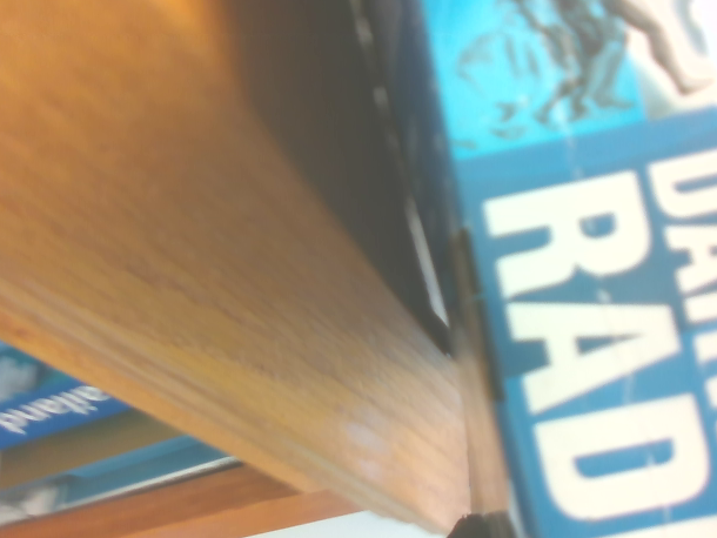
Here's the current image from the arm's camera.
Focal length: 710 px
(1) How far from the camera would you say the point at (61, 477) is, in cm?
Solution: 34.9
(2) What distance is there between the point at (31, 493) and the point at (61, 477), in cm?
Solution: 2.0
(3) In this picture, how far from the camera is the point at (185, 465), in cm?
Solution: 33.7
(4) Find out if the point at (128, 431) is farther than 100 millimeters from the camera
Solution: yes
